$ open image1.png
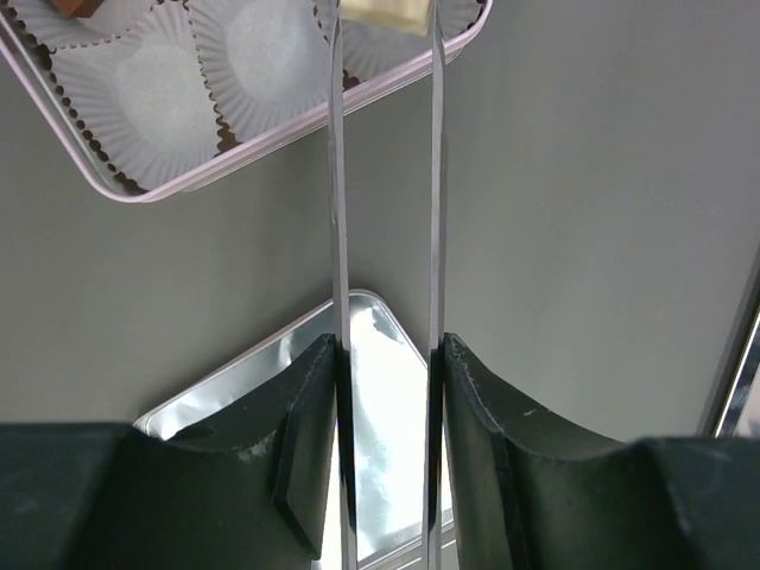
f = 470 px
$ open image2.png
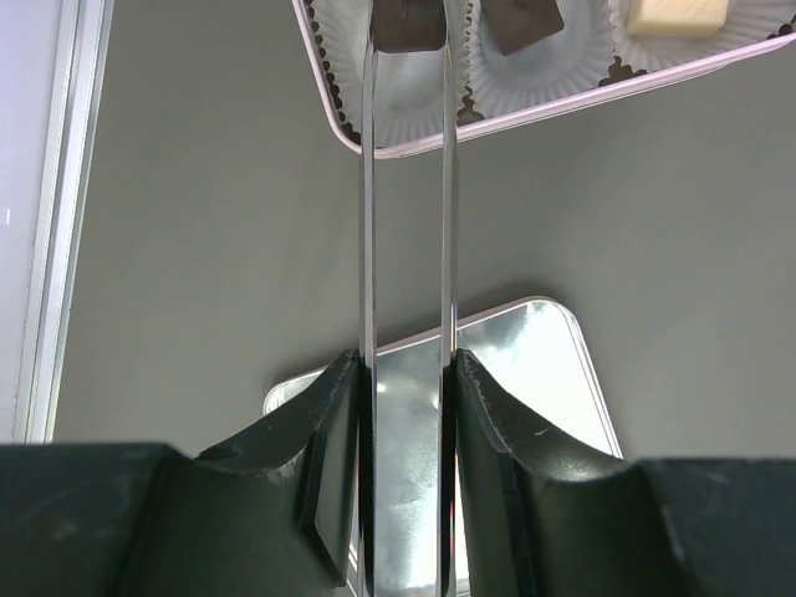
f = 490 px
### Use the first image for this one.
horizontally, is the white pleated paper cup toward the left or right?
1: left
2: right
1: left

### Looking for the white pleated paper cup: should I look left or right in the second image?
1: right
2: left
1: right

